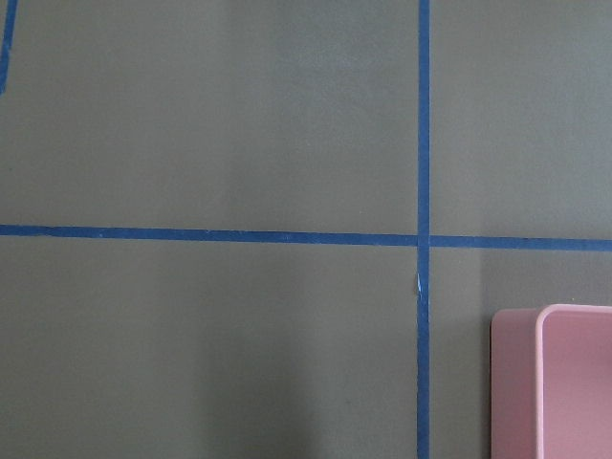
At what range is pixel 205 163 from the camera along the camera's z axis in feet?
1.342

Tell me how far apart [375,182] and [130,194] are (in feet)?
0.738

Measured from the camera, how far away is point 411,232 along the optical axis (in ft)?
1.293

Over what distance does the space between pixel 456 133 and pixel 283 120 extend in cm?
15.9

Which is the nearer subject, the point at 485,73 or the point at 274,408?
the point at 274,408

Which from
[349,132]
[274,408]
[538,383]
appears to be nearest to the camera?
[538,383]

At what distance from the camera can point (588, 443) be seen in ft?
1.200

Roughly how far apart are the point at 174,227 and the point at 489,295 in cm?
28.6

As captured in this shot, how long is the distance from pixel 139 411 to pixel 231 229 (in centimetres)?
17.8

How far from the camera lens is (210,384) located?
38.5cm

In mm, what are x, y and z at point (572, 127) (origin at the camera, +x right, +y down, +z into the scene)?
(240, -91, 400)

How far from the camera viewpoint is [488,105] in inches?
15.97

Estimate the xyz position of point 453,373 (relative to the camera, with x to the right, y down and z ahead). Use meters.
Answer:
(0.125, 0.124, 0.378)

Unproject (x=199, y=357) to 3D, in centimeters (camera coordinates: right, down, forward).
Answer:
(-9.5, 11.3, 38.8)

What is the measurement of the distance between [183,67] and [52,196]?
0.564 feet

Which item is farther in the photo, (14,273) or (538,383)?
(14,273)

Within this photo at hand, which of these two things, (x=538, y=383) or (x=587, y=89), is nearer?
(x=538, y=383)

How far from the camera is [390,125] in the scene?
40.7 centimetres

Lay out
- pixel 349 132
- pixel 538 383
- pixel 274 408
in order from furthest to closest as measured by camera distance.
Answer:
pixel 349 132
pixel 274 408
pixel 538 383

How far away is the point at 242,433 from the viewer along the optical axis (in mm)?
378

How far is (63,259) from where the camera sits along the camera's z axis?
40.3 centimetres

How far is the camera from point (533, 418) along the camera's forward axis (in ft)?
0.924

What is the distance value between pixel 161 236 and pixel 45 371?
156mm
